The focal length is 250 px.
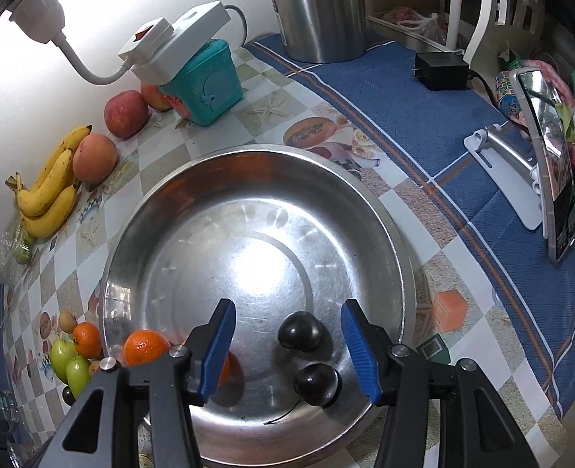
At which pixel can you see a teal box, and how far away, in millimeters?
[204, 84], 213 millimeters

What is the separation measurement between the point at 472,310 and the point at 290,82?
0.306m

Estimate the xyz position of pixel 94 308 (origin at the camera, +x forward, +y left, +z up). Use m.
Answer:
(0.194, 0.210, -0.079)

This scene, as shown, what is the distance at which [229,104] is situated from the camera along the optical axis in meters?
0.259

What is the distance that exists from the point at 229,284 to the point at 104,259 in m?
0.163

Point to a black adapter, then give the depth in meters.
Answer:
[441, 70], 0.197 meters

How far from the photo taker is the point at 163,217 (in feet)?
0.646

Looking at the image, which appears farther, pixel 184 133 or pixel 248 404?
pixel 184 133

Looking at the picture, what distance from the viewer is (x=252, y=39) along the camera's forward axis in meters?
0.348

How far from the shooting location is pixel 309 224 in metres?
0.181

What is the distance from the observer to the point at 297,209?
187 mm

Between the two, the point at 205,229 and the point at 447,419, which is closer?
the point at 447,419

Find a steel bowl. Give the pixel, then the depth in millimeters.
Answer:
[256, 151], 180 millimeters

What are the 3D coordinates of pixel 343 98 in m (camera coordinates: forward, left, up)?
(0.235, -0.061, 0.149)

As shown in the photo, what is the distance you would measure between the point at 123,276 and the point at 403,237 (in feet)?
0.760

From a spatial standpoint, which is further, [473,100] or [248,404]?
[473,100]

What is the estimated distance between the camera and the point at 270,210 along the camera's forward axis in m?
0.193

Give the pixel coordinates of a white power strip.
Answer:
(176, 36)

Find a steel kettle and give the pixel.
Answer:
(319,12)

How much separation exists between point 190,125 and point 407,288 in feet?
0.957

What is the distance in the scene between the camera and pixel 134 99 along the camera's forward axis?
0.266 metres

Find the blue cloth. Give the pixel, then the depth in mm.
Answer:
[407, 108], 216 mm

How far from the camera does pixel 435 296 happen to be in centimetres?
14.3
